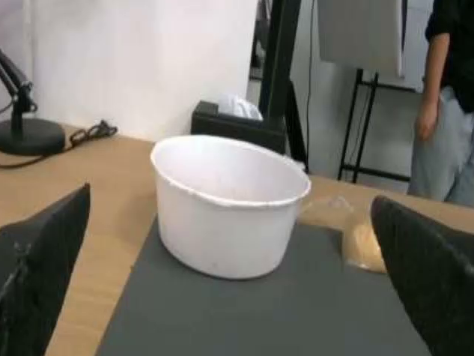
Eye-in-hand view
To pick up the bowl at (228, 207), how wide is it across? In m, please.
0.184 m
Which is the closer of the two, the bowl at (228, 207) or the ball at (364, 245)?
the bowl
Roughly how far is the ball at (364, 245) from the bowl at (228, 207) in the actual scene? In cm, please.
24.1 cm
